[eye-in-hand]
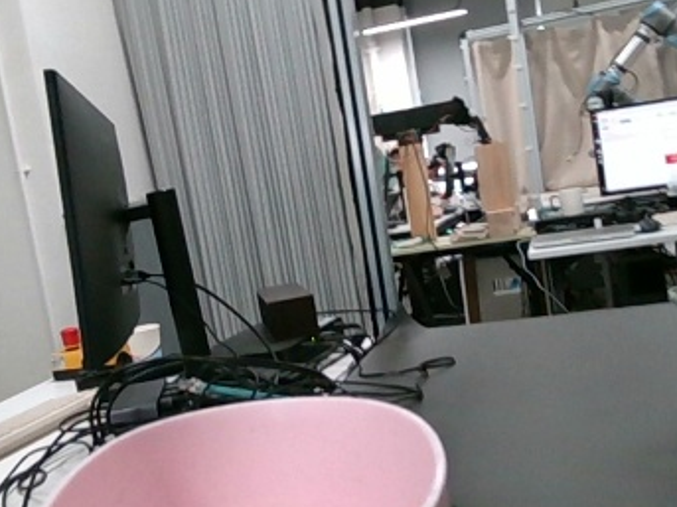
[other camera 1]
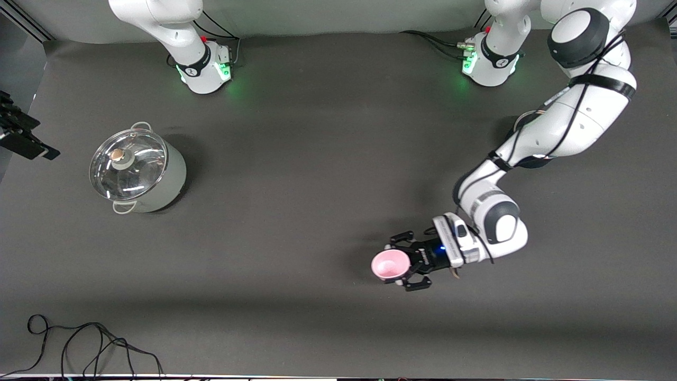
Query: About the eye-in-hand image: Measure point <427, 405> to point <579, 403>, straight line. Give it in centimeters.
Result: 18.9 centimeters
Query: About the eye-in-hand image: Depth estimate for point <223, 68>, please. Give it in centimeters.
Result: 269.4 centimeters
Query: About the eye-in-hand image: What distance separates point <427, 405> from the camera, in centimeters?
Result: 97.4 centimeters
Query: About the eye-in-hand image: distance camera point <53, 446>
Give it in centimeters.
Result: 100.7 centimeters
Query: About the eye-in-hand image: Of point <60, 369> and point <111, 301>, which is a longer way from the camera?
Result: point <60, 369>
